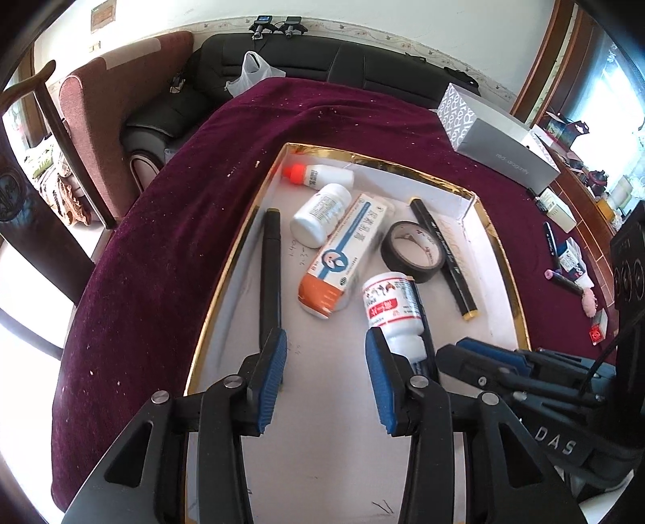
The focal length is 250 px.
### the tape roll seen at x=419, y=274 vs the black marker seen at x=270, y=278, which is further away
the tape roll

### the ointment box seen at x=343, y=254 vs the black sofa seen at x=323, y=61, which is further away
the black sofa

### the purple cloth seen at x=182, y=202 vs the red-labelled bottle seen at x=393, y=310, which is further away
the purple cloth

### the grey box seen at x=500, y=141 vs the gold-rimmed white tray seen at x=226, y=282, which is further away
the grey box

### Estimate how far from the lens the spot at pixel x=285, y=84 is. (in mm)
about 446 millimetres

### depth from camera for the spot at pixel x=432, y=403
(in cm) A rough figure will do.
about 6 centimetres

